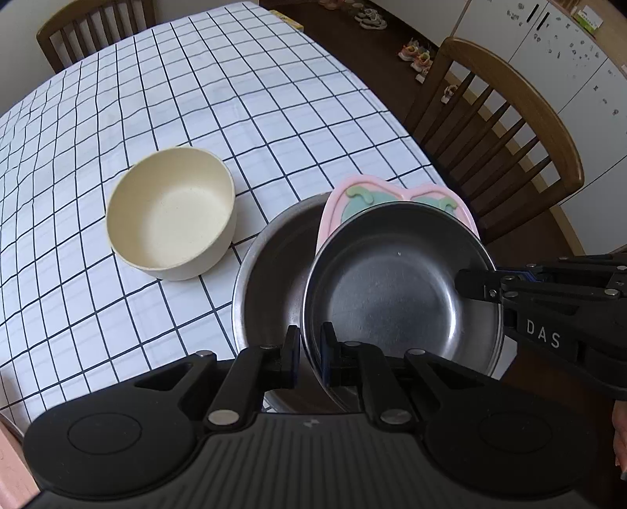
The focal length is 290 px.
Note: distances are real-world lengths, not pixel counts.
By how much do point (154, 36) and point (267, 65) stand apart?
0.858ft

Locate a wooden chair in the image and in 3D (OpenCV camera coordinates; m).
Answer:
(533,98), at (0.490, -0.358, 0.426)

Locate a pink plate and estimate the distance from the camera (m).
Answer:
(352,195), 0.158 m

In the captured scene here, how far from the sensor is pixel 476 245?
151 millimetres

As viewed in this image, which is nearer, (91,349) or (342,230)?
(342,230)

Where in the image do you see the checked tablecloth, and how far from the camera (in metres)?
[220,98], 0.318 metres

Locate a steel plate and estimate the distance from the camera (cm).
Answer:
[396,289], 16.9 cm

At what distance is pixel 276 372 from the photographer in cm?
9.5

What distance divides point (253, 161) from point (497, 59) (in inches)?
23.73

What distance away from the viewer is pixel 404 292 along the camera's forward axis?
0.555 ft

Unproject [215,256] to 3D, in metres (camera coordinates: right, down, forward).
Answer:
(-0.075, -0.004, 0.222)

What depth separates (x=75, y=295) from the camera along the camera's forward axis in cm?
22.2

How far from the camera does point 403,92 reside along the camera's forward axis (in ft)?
4.751

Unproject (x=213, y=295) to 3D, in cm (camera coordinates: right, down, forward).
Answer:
(-8.4, 2.9, 24.3)

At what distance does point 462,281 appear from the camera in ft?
0.524

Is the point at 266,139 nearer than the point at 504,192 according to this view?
Yes

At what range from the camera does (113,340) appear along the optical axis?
217 mm

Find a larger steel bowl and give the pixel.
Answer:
(274, 269)

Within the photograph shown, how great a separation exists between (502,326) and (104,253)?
0.333 meters

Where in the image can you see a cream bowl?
(172, 219)

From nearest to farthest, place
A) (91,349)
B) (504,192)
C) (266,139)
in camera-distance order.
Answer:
(91,349)
(266,139)
(504,192)

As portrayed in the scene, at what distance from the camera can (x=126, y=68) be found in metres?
0.327
